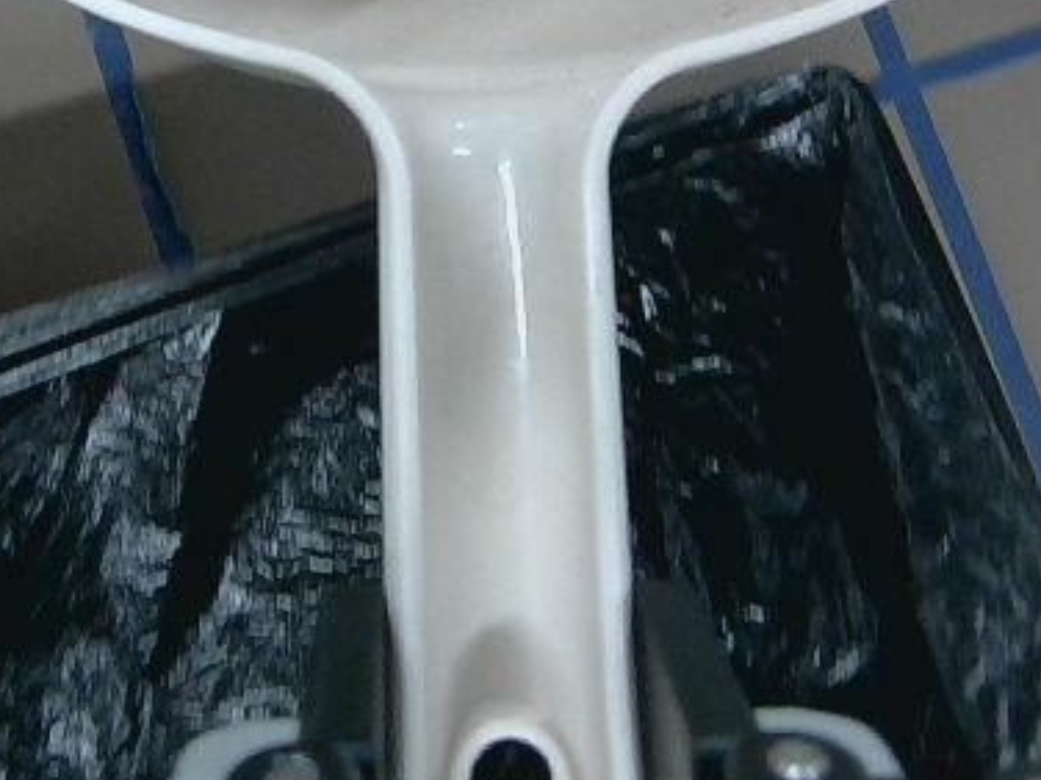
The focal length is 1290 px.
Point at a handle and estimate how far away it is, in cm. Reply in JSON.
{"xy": [499, 360], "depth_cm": 16.6}
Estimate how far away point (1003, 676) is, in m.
0.307
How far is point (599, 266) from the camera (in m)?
0.167
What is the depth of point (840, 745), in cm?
11.8
